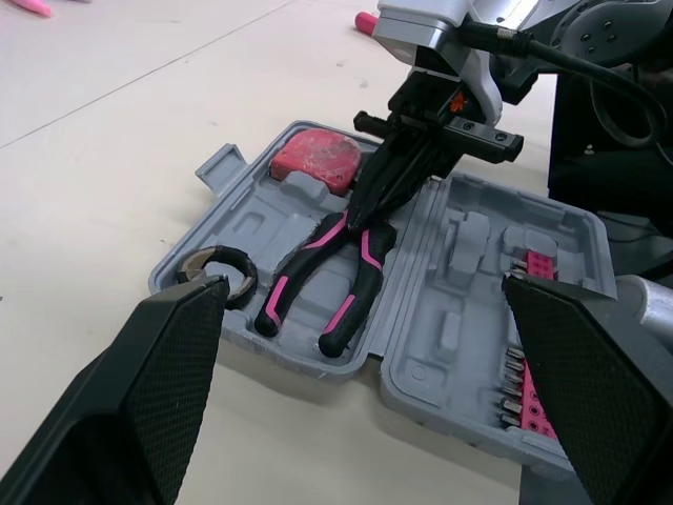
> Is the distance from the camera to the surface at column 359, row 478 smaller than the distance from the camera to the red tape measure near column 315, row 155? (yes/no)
yes
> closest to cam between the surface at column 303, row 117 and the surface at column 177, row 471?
The surface at column 177, row 471 is nearer the lens.
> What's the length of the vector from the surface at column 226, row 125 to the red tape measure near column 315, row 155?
It's about 104 mm.
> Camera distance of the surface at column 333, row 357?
The surface at column 333, row 357 sits about 204 mm away.
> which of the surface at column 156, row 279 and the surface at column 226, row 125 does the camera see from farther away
The surface at column 226, row 125.
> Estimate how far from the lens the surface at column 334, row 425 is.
Maybe 194 mm.
